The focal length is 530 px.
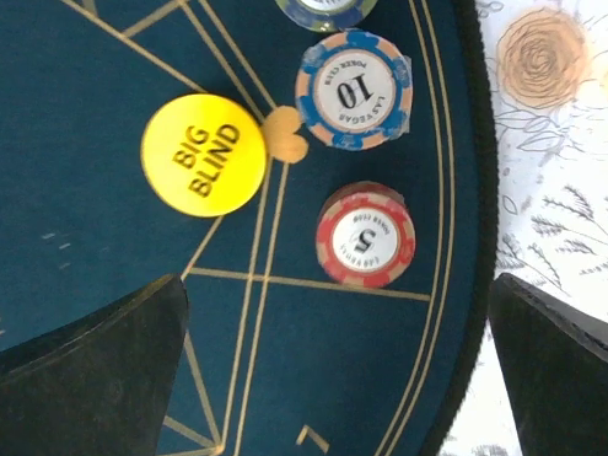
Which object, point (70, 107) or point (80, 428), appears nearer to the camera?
point (80, 428)

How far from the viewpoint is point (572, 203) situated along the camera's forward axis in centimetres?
22.3

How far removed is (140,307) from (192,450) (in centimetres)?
17.5

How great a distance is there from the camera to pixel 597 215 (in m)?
0.224

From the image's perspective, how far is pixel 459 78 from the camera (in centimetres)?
20.9

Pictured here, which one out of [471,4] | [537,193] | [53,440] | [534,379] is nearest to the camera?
[53,440]

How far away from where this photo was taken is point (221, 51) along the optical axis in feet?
0.700

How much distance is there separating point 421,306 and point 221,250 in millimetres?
93

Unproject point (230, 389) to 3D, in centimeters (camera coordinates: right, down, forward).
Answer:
(-3.5, 7.6, 25.6)

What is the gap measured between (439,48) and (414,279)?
98mm

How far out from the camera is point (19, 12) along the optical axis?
21.5 centimetres

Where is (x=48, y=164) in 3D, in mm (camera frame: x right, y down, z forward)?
(-108, -27, 231)

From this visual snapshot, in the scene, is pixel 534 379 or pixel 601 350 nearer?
pixel 601 350

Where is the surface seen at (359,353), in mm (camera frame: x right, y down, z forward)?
(26, 58, 246)

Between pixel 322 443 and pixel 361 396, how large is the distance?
0.032 metres

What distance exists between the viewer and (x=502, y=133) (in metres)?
0.218

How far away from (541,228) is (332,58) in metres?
0.121

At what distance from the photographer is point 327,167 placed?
22.3cm

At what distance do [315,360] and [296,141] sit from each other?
102 mm

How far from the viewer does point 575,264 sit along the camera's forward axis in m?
0.231

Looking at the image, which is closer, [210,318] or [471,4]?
[471,4]

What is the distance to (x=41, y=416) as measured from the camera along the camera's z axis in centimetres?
8.1

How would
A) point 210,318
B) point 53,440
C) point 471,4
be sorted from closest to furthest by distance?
point 53,440 < point 471,4 < point 210,318
